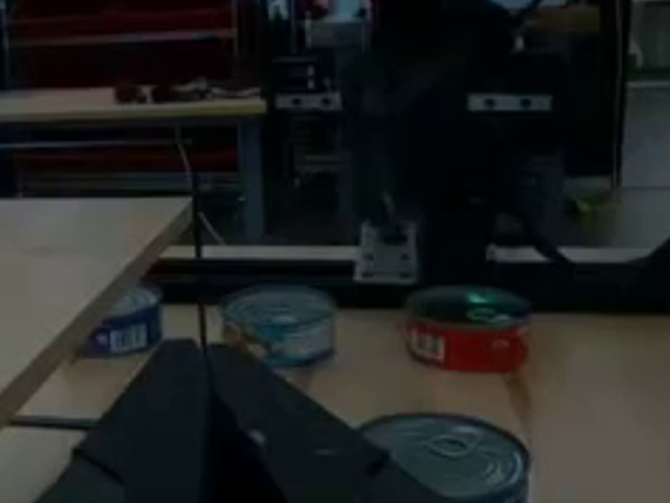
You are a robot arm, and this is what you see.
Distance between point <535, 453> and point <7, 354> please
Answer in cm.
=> It comes to 33.2 cm.
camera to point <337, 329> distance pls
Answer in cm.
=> Looks like 71.4 cm.
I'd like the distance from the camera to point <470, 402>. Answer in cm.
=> Close to 59.5 cm.
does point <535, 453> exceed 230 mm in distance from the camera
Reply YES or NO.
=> YES.
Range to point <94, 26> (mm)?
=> I'd estimate 3541 mm.
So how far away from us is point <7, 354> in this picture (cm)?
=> About 29.7 cm.
